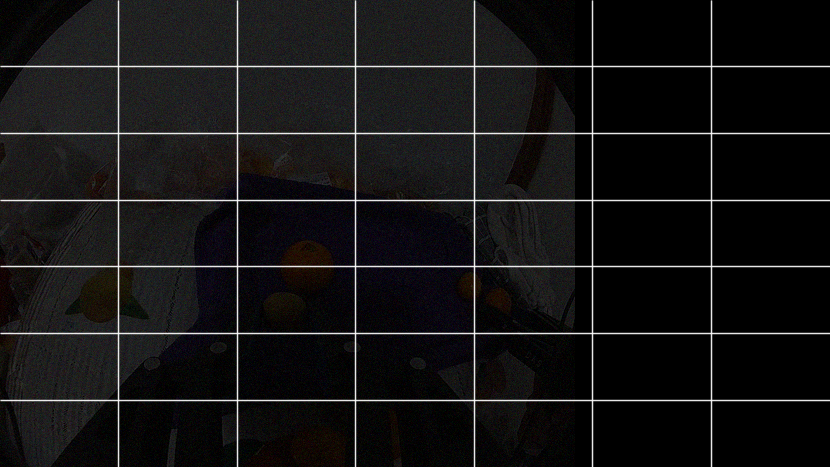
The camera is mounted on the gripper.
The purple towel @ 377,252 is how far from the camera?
Roughly 23.4 centimeters.
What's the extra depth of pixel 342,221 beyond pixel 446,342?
Approximately 10.5 centimeters.
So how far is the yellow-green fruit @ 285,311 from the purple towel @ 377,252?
Close to 16.6 centimeters.
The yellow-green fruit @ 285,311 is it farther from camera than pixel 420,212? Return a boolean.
false
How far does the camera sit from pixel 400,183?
29.2 centimeters from the camera.
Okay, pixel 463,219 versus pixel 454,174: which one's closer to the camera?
Pixel 454,174 is closer.
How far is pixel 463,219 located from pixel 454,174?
About 10.2 centimeters apart.
